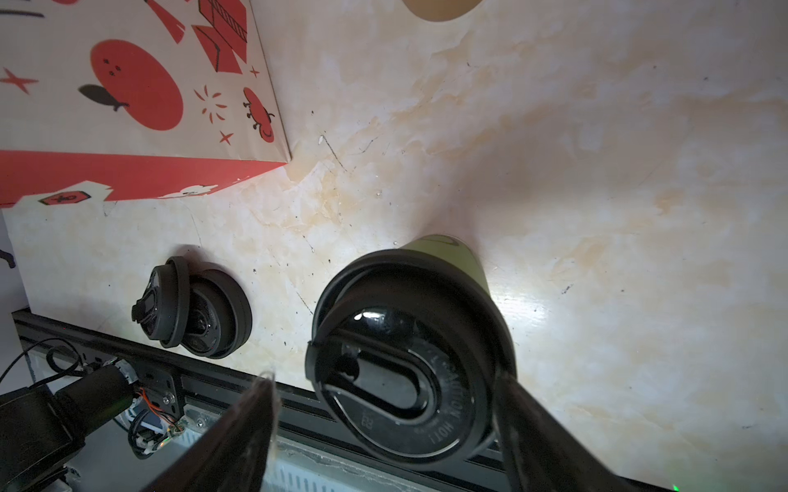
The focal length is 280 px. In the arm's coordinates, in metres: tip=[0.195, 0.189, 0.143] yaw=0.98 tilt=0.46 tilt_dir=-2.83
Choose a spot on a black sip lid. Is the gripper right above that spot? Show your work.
Black sip lid: pixel (409, 362)
Going straight down, the gripper lands at: (387, 375)
Gap right in the picture: about 0.008 m
Gap up in the picture: about 0.006 m
Picture right, in the arm's axes = (cos(yaw), sin(yaw)) = (cos(0.98), sin(0.98)) = (0.557, 0.830)
Picture up, in the arm's axes = (-sin(yaw), cos(yaw)) = (-0.830, 0.557)
Move = gap right * picture right + gap up * picture up = 0.008 * (0.557, 0.830) + 0.006 * (-0.830, 0.557) = (-0.001, 0.010) m
New position = tip + move = (0.195, 0.189) + (-0.001, 0.010) = (0.194, 0.199) m
Distance to move = sqrt((-0.001)^2 + 0.010^2) = 0.010 m
Lined up (within 0.02 m)? 0.010 < 0.02, so yes
